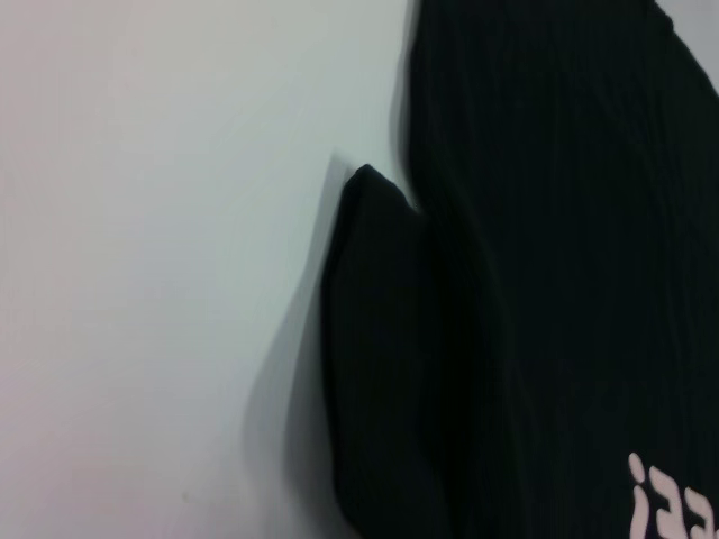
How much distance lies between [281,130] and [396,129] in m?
0.062

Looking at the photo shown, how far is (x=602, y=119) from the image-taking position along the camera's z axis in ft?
1.364

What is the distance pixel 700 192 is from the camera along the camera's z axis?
50.8cm

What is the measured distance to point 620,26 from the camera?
491 mm

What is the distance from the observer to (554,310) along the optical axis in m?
0.304

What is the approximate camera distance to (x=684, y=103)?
549 mm

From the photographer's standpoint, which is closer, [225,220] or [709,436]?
[225,220]

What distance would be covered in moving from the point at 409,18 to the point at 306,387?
0.180m

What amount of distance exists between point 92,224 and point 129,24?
0.061m

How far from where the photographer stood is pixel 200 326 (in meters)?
0.175

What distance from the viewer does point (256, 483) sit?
0.569 ft

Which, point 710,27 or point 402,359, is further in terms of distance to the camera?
point 710,27

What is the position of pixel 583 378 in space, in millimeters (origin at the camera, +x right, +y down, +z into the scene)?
(102, 46, 302)

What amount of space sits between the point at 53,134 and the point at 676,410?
330 mm

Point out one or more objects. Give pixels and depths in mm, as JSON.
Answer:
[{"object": "sleeve", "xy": [383, 361], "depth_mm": 213}]

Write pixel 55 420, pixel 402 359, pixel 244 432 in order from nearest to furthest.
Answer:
pixel 55 420 → pixel 244 432 → pixel 402 359

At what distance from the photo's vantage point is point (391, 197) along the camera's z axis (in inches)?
9.41

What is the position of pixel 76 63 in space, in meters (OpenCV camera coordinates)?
(-0.068, -0.052, 0.172)
